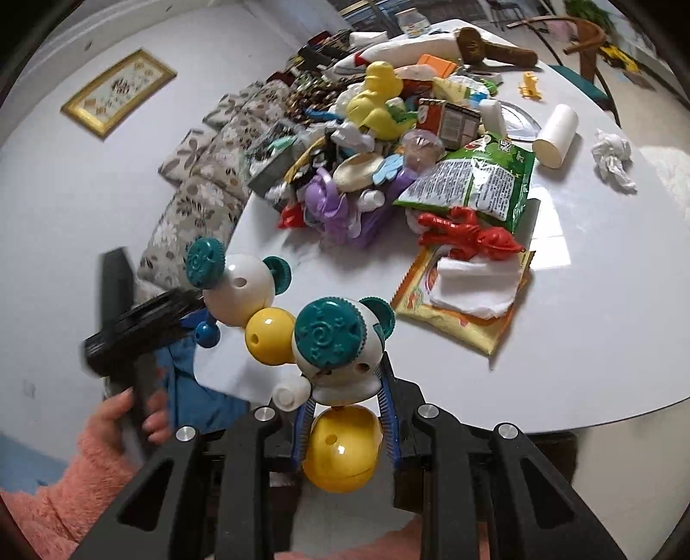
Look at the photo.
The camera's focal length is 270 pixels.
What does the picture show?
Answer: A black gripper holds a toy made of white, yellow and teal balls in front of a white table piled with assorted objects.
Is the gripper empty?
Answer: No, it is holding a toy made of colourful balls.
Not the pixel distance, the real one: how far is the floral sofa at (189,207) from the spot at pixel (322,467) (centimetres)? Reply in plain English.
Answer: Roughly 167.2 cm.
Quick one: depth of the spot at pixel (185,414) (centimetres)? Reply in plain English.
Answer: About 73.2 cm.
Quick one: depth of the floral sofa at (189,207) (centimetres)? Reply in plain English.
Answer: Its depth is about 132.5 cm.
How far is the spot at pixel (344,443) from me, looking through this camera (centimetres)? Reply in plain English.
Answer: Roughly 9.6 cm from the viewpoint.
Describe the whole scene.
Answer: A white table in a room holds a messy pile of items, including a yellow duck figure, a green packet, a red toy and some purple things. In the foreground, a black gripper grasps a toy of white and yellow balls with teal parts, and a hand in a pink fuzzy sleeve is at the left. Behind the table are floral cushions along a pale wall with a gold-framed picture, and a wooden chair stands at the upper right.
